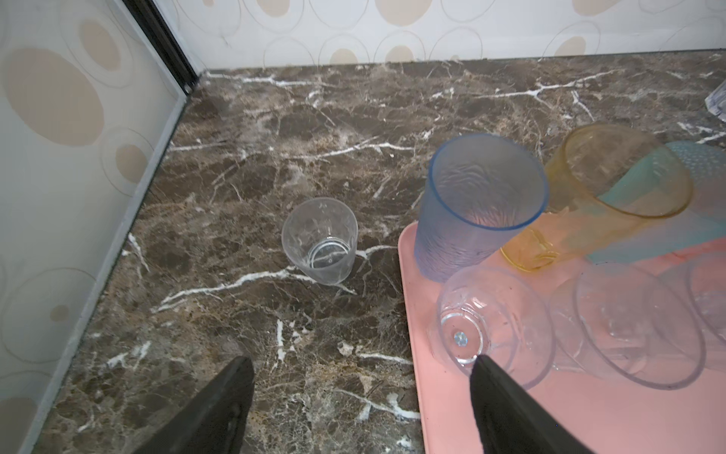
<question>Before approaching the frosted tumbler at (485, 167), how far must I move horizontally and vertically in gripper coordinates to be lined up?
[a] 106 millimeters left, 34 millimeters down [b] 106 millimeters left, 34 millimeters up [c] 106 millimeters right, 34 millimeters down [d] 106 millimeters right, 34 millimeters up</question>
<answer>d</answer>
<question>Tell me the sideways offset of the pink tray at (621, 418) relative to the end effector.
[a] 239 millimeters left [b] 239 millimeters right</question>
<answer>b</answer>
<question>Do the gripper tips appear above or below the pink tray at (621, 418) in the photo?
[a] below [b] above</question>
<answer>b</answer>
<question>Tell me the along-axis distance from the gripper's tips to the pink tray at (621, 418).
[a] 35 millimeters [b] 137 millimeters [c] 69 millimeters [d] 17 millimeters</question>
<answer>c</answer>
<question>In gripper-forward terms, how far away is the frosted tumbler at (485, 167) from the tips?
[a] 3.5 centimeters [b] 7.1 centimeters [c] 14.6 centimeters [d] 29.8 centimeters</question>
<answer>c</answer>
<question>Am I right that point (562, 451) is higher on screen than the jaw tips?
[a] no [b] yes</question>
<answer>a</answer>
